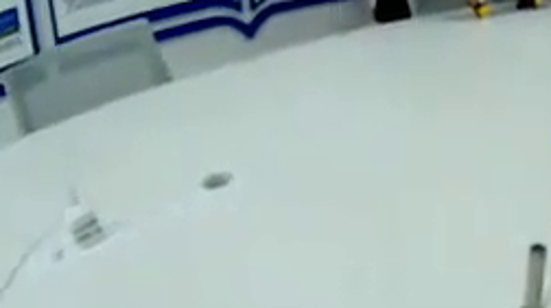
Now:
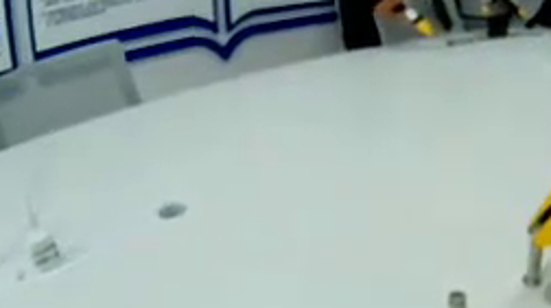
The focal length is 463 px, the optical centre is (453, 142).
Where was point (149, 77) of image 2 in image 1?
[176, 57]
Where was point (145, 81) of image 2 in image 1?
[173, 60]
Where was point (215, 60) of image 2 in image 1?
[240, 38]
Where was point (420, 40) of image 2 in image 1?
[452, 12]
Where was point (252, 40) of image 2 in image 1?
[276, 18]
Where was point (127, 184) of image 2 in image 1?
[166, 158]
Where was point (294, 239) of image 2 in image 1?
[348, 204]
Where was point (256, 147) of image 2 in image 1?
[298, 117]
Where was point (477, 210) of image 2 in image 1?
[531, 172]
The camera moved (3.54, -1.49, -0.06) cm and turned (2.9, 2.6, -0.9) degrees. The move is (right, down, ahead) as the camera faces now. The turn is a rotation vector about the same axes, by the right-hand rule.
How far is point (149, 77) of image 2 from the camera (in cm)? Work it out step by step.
Same point in image 1: (176, 57)
Lens distortion: too large to triangulate
Estimated depth ≈ 188.1 cm
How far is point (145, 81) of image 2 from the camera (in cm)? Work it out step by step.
Same point in image 1: (173, 60)
Lens distortion: too large to triangulate
Estimated depth ≈ 186.3 cm
